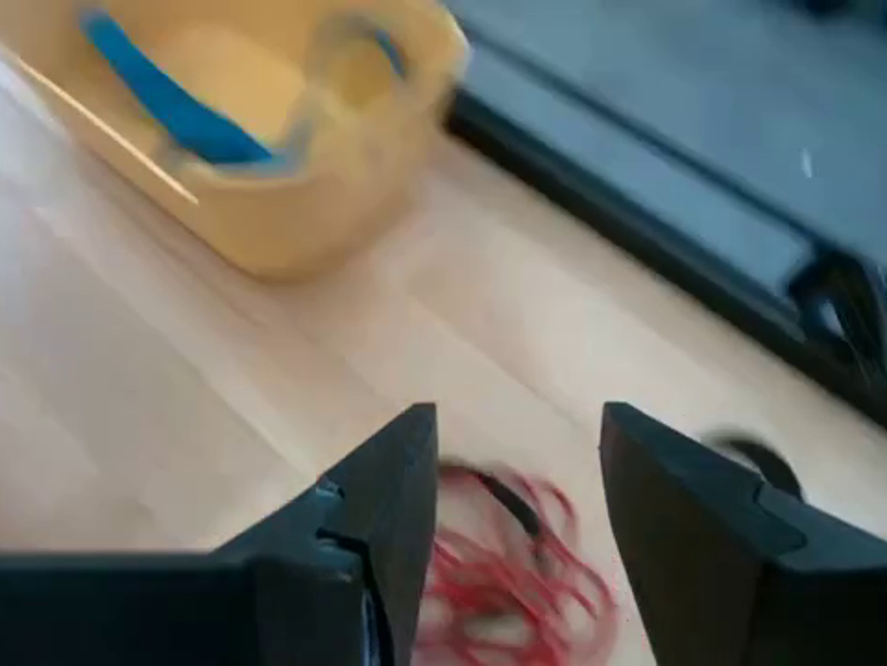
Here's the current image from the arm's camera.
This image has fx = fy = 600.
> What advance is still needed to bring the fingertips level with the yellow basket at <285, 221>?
14.4 centimetres
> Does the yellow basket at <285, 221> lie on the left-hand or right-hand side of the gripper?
Left
